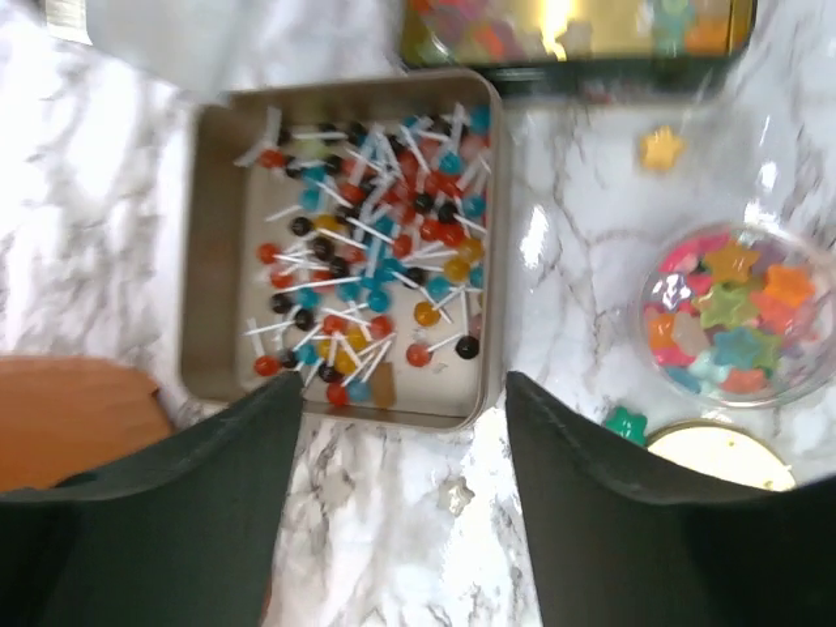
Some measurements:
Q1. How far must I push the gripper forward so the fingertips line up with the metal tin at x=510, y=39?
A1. 23.6 centimeters.

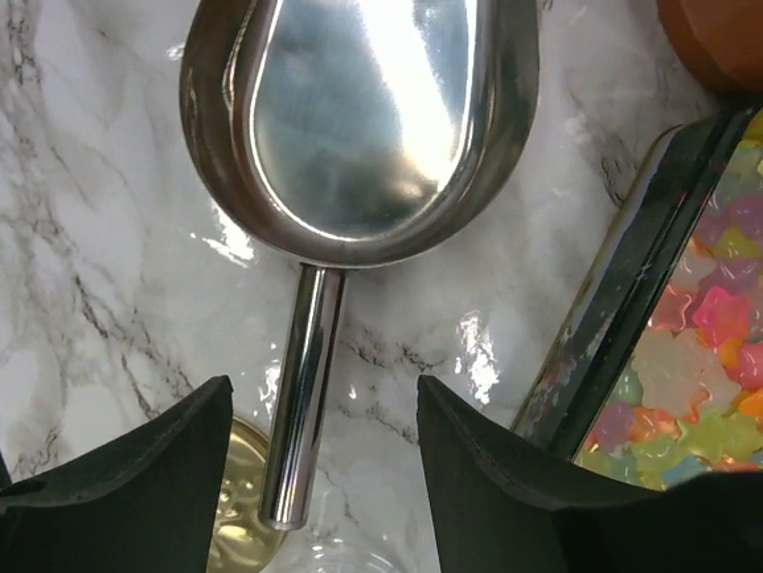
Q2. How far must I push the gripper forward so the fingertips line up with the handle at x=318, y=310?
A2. 3.6 centimeters.

